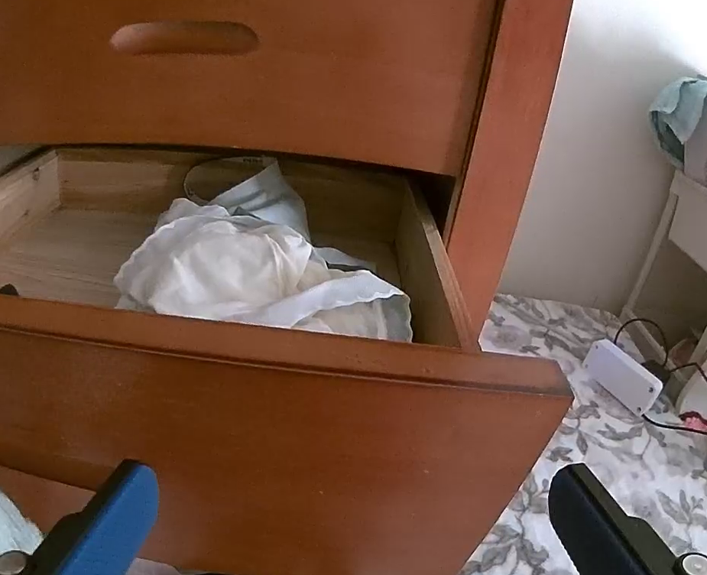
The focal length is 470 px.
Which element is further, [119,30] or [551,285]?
[551,285]

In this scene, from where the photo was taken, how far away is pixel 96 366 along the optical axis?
12.8 centimetres

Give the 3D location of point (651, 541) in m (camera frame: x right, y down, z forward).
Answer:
(0.057, 0.047, 0.066)

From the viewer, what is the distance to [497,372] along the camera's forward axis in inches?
5.36

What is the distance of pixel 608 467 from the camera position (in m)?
0.439

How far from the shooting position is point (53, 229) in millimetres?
368

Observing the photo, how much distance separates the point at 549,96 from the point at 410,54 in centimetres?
9.2

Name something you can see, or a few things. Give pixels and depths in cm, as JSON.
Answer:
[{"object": "white power strip", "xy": [624, 375], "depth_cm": 53.2}, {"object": "drawer", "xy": [187, 398], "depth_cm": 13.4}, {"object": "wooden nightstand", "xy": [264, 40], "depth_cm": 25.5}]

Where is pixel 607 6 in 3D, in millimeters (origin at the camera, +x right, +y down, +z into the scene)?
(374, -426, 532)

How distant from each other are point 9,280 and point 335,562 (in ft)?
1.015

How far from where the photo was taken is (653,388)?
50.2 cm

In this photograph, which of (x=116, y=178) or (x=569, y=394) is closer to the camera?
(x=569, y=394)

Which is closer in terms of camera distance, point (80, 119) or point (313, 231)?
point (80, 119)

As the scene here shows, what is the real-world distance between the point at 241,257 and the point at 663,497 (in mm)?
502

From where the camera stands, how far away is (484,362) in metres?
0.138

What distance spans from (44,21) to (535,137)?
341 mm

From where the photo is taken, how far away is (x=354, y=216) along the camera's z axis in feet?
1.383

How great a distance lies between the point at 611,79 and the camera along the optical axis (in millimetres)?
587
